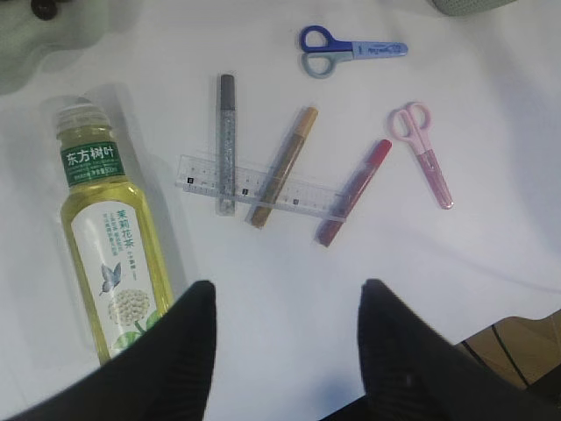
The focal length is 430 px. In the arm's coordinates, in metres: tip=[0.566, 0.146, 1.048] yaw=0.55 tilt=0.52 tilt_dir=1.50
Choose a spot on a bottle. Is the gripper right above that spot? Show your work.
Bottle: pixel (110, 231)
Spot straight below the gripper: (184, 245)
Offset right in the image ≈ -0.059 m
Offset up in the image ≈ 0.015 m
Image right, in the arm's axes = (cos(yaw), sin(yaw)) = (cos(0.55), sin(0.55)) = (0.853, 0.523)
Image up, in the arm's axes = (-sin(yaw), cos(yaw)) = (-0.523, 0.853)
Move = offset right × image right + offset up × image up = -0.059 × (0.853, 0.523) + 0.015 × (-0.523, 0.853) = (-0.058, -0.018) m
New position = tip + move = (0.566, 0.146) + (-0.058, -0.018) = (0.508, 0.128) m
Length of the move = √((-0.058)² + (-0.018)²) = 0.061 m
Lined up (within 0.02 m)? 0.061 ≥ 0.02, so no
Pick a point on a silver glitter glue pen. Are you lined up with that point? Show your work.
Silver glitter glue pen: pixel (226, 144)
Spot straight below the gripper: (184, 245)
Offset right in the image ≈ 0.035 m
Offset up in the image ≈ 0.093 m
Image right, in the arm's axes = (cos(yaw), sin(yaw)) = (cos(0.55), sin(0.55)) = (0.853, 0.523)
Image up, in the arm's axes = (-sin(yaw), cos(yaw)) = (-0.523, 0.853)
Move = offset right × image right + offset up × image up = 0.035 × (0.853, 0.523) + 0.093 × (-0.523, 0.853) = (-0.019, 0.098) m
New position = tip + move = (0.566, 0.146) + (-0.019, 0.098) = (0.547, 0.244) m
Length of the move = √((-0.019)² + 0.098²) = 0.100 m
Lined up (within 0.02 m)? 0.100 ≥ 0.02, so no
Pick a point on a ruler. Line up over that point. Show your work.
Ruler: pixel (302, 197)
Spot straight below the gripper: (184, 245)
Offset right in the image ≈ 0.112 m
Offset up in the image ≈ 0.046 m
Image right, in the arm's axes = (cos(yaw), sin(yaw)) = (cos(0.55), sin(0.55)) = (0.853, 0.523)
Image up, in the arm's axes = (-sin(yaw), cos(yaw)) = (-0.523, 0.853)
Move = offset right × image right + offset up × image up = 0.112 × (0.853, 0.523) + 0.046 × (-0.523, 0.853) = (0.071, 0.098) m
New position = tip + move = (0.566, 0.146) + (0.071, 0.098) = (0.637, 0.244) m
Length of the move = √(0.071² + 0.098²) = 0.121 m
Lined up already (within 0.02 m)? 0.121 ≥ 0.02, so no
